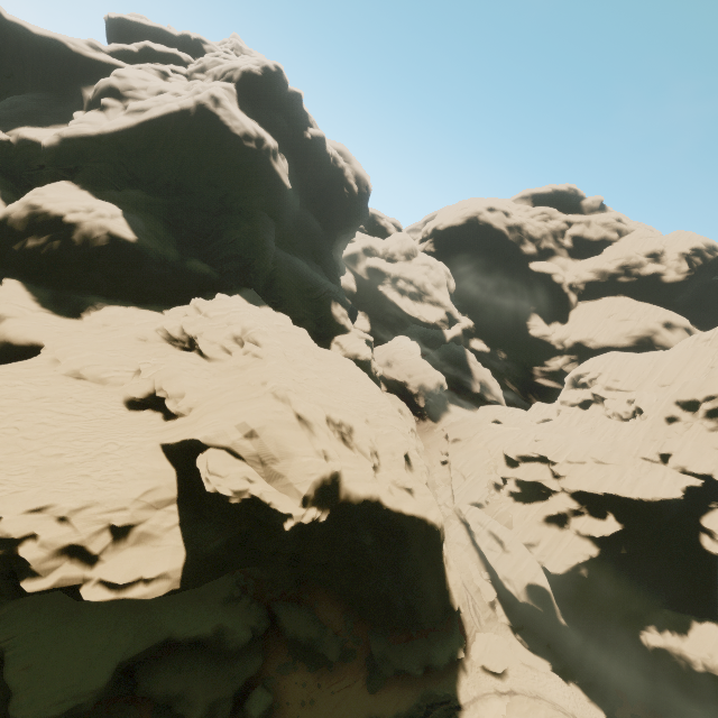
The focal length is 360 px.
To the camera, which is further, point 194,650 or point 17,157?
point 17,157

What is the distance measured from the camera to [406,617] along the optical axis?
27828 millimetres

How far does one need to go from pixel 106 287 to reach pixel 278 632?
3186cm

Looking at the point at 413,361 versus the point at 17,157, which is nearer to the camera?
the point at 17,157

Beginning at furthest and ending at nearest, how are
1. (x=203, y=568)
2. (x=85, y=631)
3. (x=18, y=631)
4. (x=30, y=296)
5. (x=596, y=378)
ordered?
(x=596, y=378) → (x=30, y=296) → (x=85, y=631) → (x=18, y=631) → (x=203, y=568)

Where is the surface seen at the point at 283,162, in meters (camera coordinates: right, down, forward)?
(-10.49, -27.27, 49.72)

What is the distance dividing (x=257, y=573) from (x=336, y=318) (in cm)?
3561

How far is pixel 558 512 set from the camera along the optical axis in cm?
4034

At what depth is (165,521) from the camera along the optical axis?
648 inches

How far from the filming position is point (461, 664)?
30.3m

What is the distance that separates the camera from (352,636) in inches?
1081

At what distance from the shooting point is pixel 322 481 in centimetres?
2189

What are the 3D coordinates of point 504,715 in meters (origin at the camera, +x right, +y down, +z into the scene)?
(11.04, 27.07, 27.28)

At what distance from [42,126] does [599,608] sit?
74728mm

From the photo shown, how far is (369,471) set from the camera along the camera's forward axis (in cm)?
2681

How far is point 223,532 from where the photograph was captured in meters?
18.3

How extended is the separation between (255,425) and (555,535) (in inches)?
1455

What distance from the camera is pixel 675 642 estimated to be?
31.2 metres

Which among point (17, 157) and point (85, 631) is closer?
point (85, 631)

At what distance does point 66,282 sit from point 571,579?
179 feet

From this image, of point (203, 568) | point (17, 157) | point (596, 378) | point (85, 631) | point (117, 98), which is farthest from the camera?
point (596, 378)

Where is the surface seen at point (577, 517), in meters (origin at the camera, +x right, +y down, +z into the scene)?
(23.50, 17.09, 38.66)

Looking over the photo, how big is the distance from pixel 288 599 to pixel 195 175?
43507mm
